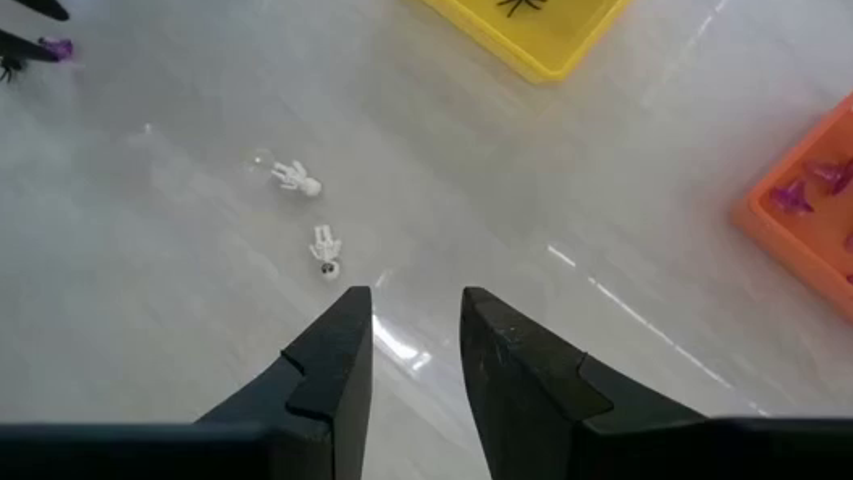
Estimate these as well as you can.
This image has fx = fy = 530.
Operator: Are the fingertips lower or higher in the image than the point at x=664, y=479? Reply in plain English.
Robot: The fingertips are higher in the image.
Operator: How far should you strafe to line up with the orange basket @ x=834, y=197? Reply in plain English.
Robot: I'd say 26 cm to the right.
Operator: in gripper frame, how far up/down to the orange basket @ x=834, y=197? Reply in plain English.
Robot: It's 3 cm down in the gripper's frame.
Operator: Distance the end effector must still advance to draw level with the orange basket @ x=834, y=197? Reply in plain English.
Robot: 20 cm forward.
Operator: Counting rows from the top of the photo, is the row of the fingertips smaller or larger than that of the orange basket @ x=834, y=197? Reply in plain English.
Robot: The row number is larger for the fingertips.
